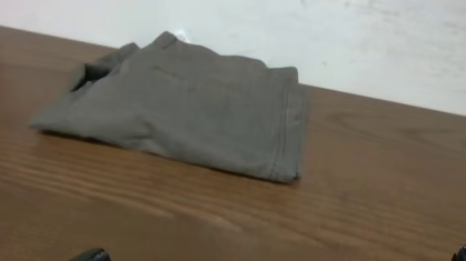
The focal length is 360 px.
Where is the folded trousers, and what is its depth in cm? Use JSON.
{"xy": [186, 106], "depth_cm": 42.5}
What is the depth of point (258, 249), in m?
0.306
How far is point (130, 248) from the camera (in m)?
0.286
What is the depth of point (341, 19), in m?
0.552
